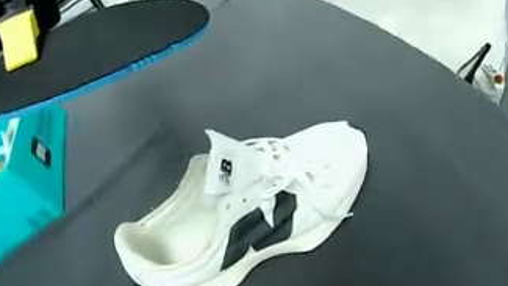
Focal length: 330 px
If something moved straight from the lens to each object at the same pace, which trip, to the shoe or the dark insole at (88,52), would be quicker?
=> the dark insole
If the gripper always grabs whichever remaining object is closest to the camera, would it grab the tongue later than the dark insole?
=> yes
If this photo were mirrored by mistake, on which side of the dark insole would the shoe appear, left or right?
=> left
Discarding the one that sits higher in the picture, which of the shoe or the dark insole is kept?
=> the shoe
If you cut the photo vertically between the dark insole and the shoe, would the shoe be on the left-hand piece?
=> no
